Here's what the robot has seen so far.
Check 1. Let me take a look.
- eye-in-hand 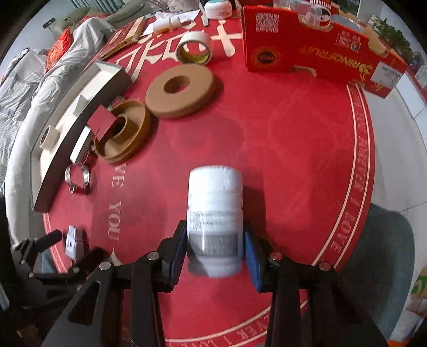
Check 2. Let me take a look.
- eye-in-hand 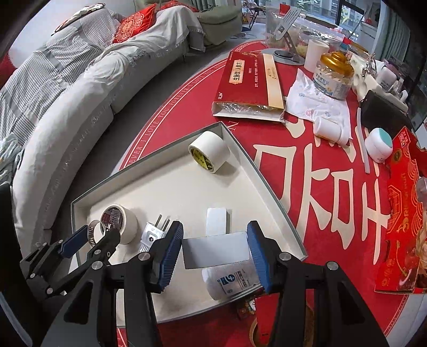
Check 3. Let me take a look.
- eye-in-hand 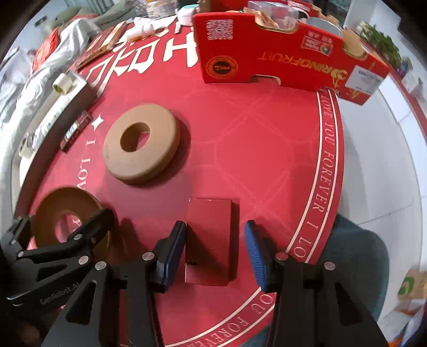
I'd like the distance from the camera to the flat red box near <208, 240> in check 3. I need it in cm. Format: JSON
{"estimate_cm": 11.6}
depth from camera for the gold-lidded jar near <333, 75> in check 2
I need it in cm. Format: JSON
{"estimate_cm": 23.3}
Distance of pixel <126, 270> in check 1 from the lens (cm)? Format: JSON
{"estimate_cm": 6.5}
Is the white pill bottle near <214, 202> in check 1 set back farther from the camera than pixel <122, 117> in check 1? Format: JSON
{"estimate": false}
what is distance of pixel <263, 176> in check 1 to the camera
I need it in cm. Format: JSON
{"estimate_cm": 13.5}
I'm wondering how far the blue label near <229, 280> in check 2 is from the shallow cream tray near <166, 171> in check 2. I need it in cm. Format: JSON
{"estimate_cm": 17.3}
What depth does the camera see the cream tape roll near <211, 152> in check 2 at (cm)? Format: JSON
{"estimate_cm": 19.0}
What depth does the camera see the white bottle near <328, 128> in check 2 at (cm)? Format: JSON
{"estimate_cm": 20.9}
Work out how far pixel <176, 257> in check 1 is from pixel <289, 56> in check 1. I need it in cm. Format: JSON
{"estimate_cm": 21.7}
